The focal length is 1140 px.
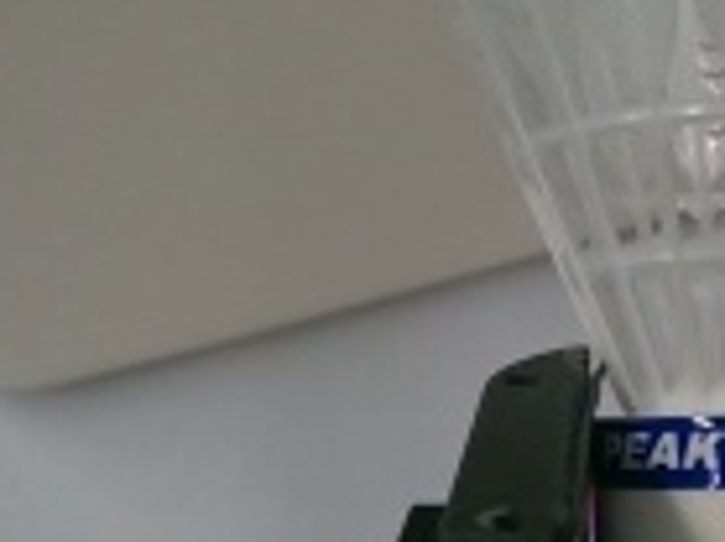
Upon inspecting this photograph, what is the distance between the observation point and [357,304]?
0.952 ft

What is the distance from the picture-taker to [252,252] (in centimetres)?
26.2

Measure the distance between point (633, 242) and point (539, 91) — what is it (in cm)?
1.3

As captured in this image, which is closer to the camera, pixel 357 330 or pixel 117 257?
pixel 117 257

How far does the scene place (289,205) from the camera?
250 millimetres

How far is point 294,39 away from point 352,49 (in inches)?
0.41

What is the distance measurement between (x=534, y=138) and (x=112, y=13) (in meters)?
0.129

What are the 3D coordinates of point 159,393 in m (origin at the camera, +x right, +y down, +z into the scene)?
(-0.048, 0.031, 0.298)

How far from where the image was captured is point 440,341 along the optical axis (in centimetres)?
28.7

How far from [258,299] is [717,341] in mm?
205

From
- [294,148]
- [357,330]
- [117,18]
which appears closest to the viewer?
[117,18]

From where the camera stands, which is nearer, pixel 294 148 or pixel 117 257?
pixel 294 148

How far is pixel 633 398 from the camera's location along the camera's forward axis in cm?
8.3

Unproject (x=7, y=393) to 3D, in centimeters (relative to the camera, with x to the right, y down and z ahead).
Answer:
(-8.6, 3.1, 30.8)

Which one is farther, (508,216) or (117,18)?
(508,216)

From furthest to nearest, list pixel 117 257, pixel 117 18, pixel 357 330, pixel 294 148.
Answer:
pixel 357 330, pixel 117 257, pixel 294 148, pixel 117 18

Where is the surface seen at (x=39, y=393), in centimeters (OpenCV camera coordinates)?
(-7.8, 3.1, 30.6)

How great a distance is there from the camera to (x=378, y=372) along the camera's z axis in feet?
0.939

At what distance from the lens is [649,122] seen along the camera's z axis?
7.7cm

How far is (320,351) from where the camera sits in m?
0.293

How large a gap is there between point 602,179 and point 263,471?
0.685ft

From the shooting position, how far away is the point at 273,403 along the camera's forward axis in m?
0.288
